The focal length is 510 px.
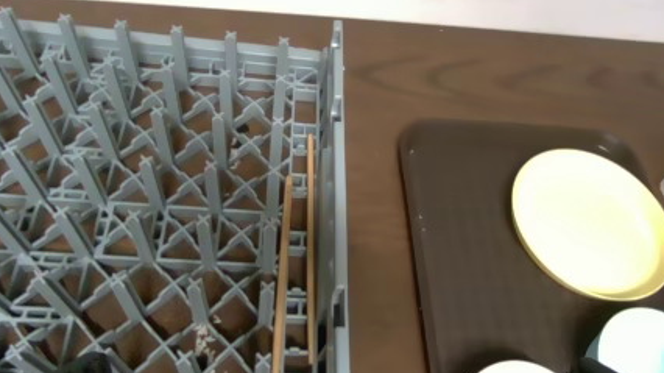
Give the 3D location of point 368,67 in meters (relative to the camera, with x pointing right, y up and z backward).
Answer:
(0.046, 0.149, -0.644)

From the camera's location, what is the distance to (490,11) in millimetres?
696

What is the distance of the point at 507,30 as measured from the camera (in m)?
0.724

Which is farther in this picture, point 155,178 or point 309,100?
point 309,100

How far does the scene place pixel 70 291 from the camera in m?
0.432

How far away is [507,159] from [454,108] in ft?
0.301

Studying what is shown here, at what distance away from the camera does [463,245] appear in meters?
0.518

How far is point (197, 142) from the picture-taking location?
1.711ft

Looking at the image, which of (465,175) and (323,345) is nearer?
(323,345)

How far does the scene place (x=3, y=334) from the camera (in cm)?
40.2

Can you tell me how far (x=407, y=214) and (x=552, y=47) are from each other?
37.4 centimetres

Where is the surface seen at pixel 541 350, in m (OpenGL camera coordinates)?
(0.197, -0.154, -0.467)

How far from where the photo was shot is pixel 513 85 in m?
0.663

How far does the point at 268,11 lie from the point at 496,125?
1.074 feet

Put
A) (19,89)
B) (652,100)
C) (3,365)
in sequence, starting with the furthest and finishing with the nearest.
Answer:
1. (652,100)
2. (19,89)
3. (3,365)

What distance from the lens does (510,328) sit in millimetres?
476

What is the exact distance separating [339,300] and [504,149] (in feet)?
1.078

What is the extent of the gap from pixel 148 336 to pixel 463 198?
34.2 cm

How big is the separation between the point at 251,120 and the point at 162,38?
0.141 meters

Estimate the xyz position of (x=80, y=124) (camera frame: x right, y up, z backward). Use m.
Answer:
(-0.253, 0.063, -0.514)

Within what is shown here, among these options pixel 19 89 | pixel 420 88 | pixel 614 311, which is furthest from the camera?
pixel 420 88

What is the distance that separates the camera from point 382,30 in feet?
2.247

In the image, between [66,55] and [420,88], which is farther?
[420,88]
